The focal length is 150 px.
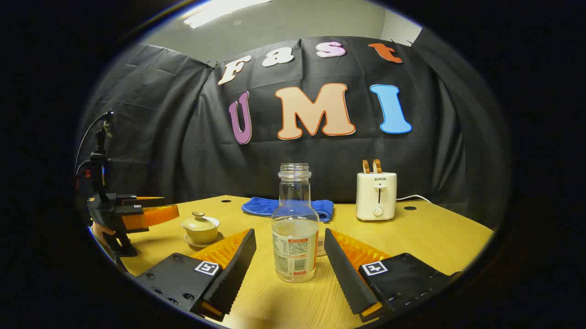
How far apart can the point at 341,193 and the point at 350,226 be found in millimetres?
268

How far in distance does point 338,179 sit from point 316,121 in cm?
31.4

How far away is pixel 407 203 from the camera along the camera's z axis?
491mm

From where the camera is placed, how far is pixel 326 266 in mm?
195

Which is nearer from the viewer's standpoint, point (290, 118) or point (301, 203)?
point (301, 203)

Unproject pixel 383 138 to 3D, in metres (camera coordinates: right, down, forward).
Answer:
(0.395, -0.147, 0.539)

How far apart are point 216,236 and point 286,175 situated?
0.24m

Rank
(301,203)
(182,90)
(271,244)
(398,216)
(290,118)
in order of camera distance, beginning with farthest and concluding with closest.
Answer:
(182,90) > (290,118) > (398,216) > (271,244) > (301,203)

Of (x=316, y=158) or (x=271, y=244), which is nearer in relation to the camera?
(x=271, y=244)

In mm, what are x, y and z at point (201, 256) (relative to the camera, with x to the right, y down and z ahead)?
(-68, 75, 75)

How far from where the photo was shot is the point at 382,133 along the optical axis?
0.54m

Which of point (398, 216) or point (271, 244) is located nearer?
point (271, 244)

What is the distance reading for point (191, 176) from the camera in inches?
35.86

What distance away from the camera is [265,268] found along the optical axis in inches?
7.68

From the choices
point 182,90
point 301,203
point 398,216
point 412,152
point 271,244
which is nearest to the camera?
point 301,203

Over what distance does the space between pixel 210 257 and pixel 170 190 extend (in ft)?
3.42

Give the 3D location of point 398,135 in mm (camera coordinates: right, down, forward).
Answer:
(468, -163, 511)

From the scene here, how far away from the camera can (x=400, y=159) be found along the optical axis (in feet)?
1.69

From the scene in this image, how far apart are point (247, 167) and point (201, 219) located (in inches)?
21.99

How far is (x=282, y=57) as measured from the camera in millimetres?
726

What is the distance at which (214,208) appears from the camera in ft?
1.85

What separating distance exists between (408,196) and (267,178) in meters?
0.71

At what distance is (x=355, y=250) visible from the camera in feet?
0.30
